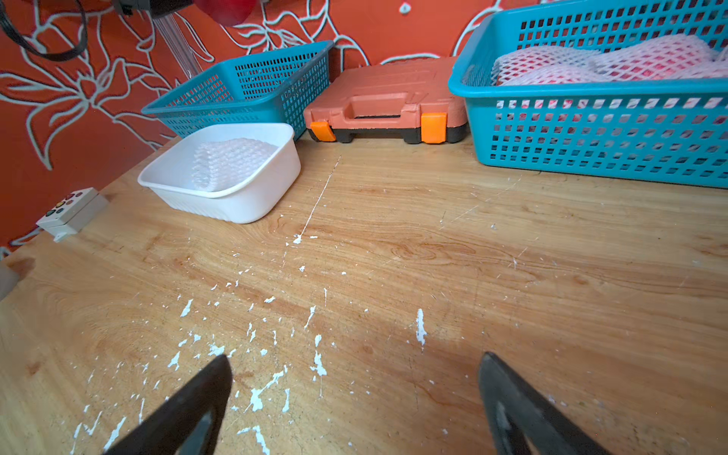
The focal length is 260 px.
lateral correction for the white tub located at (236, 205) ... left
the white tub located at (236, 205) offset from the fingertips along pointing direction ... 9.1 in
